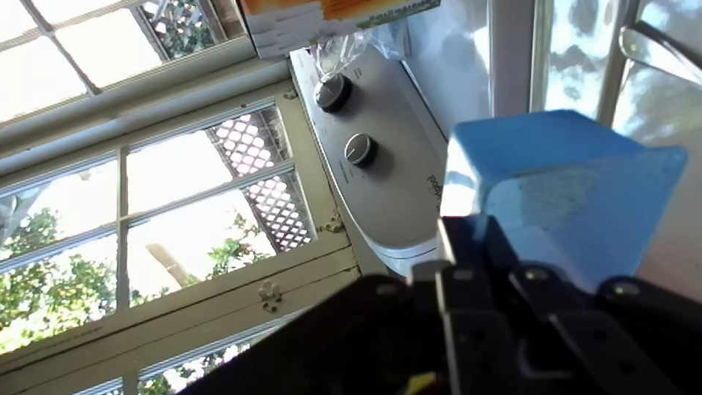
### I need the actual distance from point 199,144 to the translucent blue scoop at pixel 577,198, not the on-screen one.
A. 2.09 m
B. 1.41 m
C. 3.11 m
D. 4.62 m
B. 1.41 m

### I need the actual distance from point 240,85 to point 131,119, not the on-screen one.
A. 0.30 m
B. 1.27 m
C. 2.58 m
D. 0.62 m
A. 0.30 m

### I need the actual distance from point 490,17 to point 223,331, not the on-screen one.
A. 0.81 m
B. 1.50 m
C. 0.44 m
A. 0.81 m

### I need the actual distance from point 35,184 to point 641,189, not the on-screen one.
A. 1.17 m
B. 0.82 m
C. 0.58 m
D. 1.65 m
D. 1.65 m

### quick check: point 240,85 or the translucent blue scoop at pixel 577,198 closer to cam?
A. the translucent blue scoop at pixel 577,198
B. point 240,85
A. the translucent blue scoop at pixel 577,198

